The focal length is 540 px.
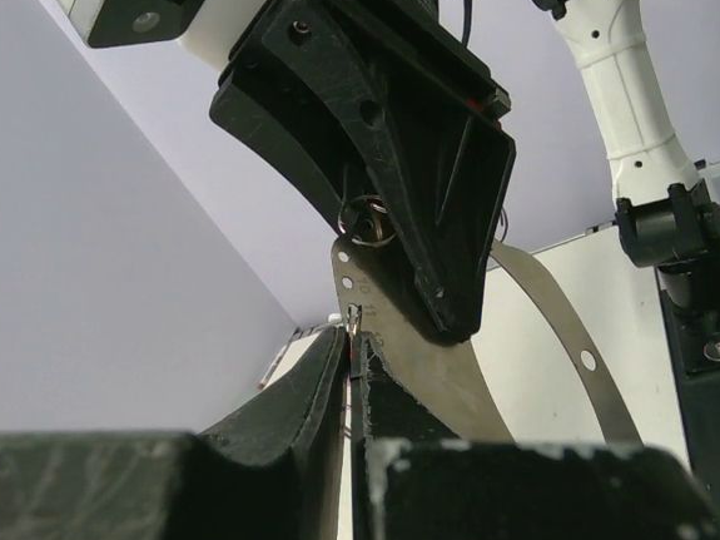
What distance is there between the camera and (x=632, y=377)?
542mm

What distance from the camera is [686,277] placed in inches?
20.41

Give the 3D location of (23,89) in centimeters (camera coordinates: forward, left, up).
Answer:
(86.5, 53.4, 28.6)

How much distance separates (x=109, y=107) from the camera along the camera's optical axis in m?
0.99

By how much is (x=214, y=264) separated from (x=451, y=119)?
94.7 centimetres

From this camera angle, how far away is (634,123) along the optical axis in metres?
0.47

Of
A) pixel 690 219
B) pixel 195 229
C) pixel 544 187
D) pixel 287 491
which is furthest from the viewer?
pixel 195 229

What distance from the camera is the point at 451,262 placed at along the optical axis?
18.6cm

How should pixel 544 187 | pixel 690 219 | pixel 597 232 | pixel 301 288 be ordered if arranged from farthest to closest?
pixel 301 288
pixel 544 187
pixel 597 232
pixel 690 219

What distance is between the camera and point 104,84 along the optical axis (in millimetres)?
999

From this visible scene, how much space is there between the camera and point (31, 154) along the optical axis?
0.84m

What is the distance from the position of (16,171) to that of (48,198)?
0.06m

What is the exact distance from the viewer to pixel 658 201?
48.0 centimetres

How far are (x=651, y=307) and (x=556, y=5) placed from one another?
34.4 cm

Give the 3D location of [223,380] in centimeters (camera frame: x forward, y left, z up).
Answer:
(101.9, 25.6, -20.7)

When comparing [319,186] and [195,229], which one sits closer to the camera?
[319,186]

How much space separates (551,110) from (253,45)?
687 mm

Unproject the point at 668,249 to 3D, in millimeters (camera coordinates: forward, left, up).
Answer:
(488, -282, 18)

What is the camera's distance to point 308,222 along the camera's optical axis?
1047 mm

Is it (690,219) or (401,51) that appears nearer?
(401,51)

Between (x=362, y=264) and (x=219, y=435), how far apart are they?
11.4cm

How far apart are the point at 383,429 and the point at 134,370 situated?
89.3 centimetres

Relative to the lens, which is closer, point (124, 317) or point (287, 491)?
point (287, 491)
